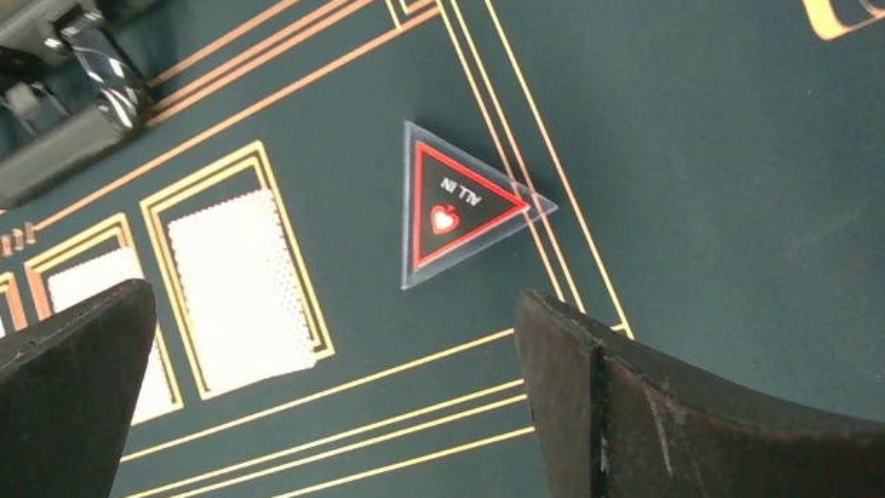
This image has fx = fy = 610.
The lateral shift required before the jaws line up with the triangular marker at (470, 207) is 5.2 cm right.
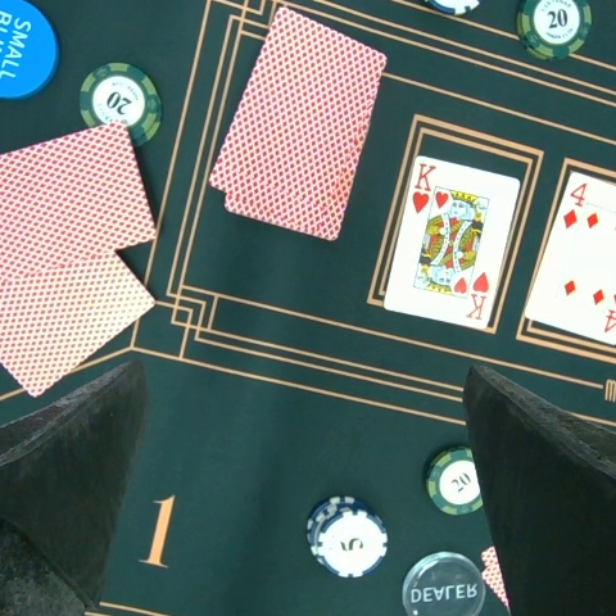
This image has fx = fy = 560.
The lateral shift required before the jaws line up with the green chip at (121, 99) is 9.7 cm left.
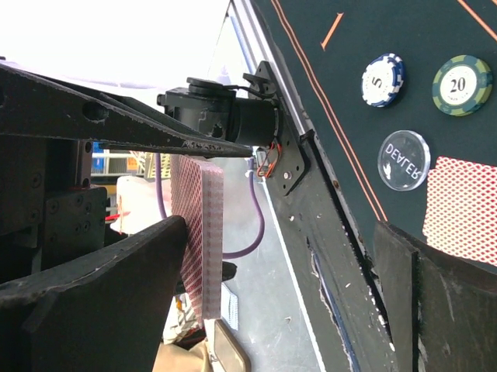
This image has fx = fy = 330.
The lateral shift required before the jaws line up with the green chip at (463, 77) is 12.1 cm right.
